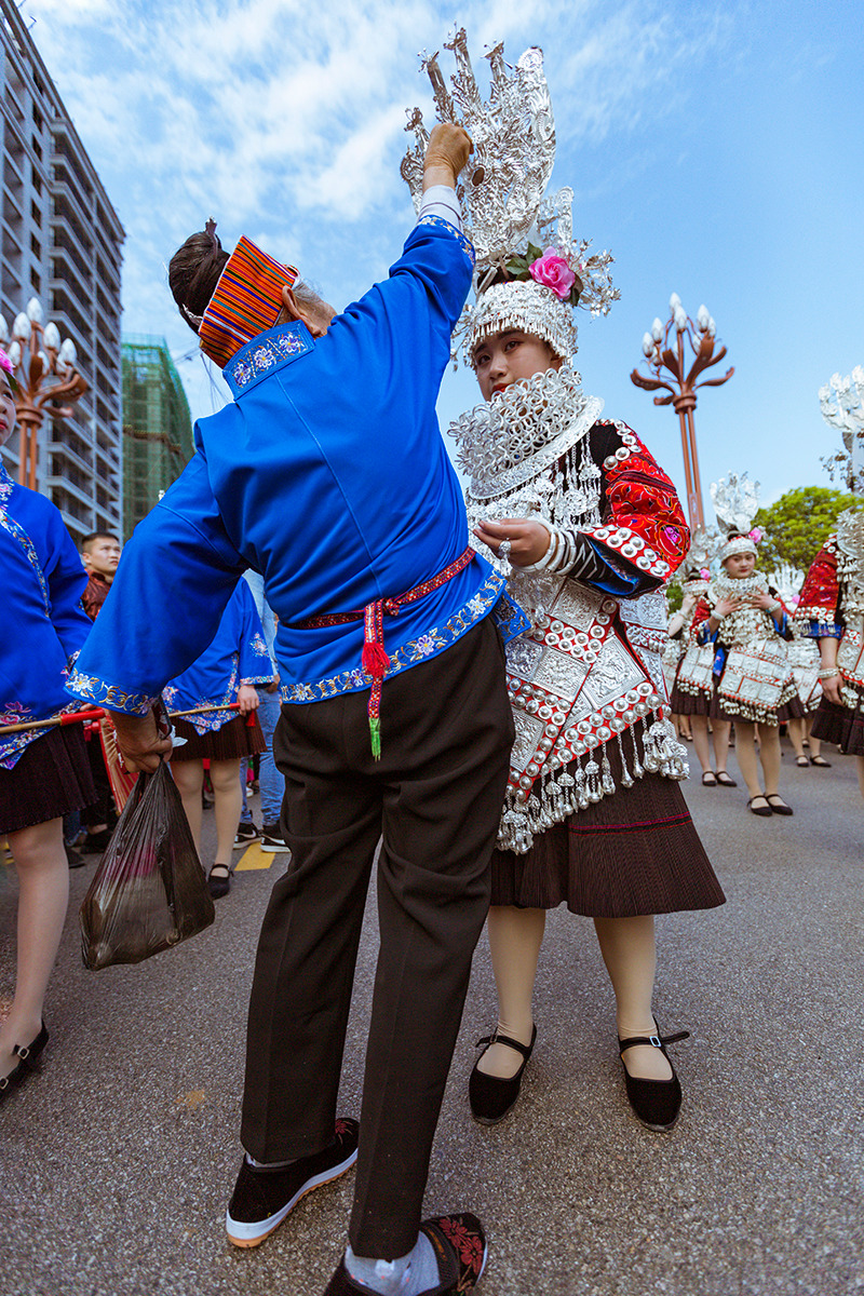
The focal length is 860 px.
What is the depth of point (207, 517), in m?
1.11
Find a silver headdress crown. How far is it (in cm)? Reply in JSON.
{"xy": [511, 197], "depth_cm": 158.5}
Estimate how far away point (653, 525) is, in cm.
133.1
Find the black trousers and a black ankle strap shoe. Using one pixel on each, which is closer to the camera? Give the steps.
Black trousers: pixel (414, 919), depth ≈ 101.5 cm
Black ankle strap shoe: pixel (653, 1091), depth ≈ 133.1 cm
Depths: 101.5 < 133.1
Answer: black trousers
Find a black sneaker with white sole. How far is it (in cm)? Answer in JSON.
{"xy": [285, 1186], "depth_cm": 115.4}
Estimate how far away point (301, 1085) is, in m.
1.12
